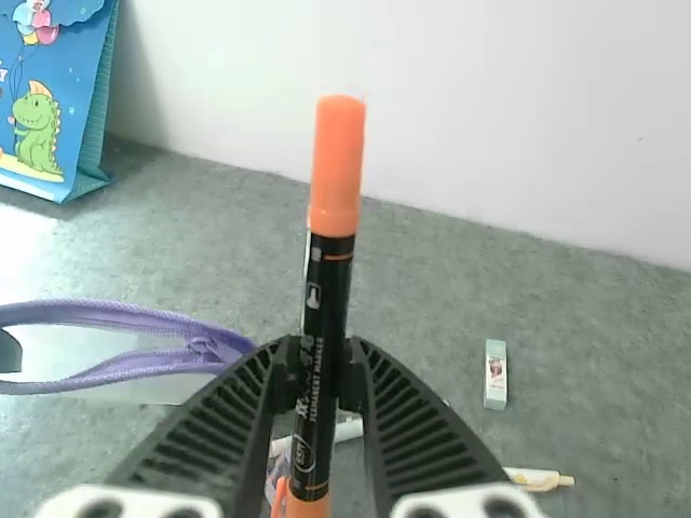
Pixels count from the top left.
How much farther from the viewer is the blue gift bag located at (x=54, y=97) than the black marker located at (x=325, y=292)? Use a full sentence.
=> How much farther the blue gift bag located at (x=54, y=97) is than the black marker located at (x=325, y=292) from the camera: 17.8 inches.
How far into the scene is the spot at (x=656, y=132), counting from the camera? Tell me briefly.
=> The spot at (x=656, y=132) is at a depth of 17.1 inches.
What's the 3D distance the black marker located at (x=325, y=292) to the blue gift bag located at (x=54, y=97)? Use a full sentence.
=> The direct distance between the black marker located at (x=325, y=292) and the blue gift bag located at (x=54, y=97) works out to 23.2 inches.
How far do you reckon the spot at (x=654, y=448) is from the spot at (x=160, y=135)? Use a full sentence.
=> As the crow flies, the spot at (x=654, y=448) to the spot at (x=160, y=135) is 25.5 inches.
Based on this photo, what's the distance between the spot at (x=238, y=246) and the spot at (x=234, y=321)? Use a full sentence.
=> The direct distance between the spot at (x=238, y=246) and the spot at (x=234, y=321) works out to 4.0 inches.
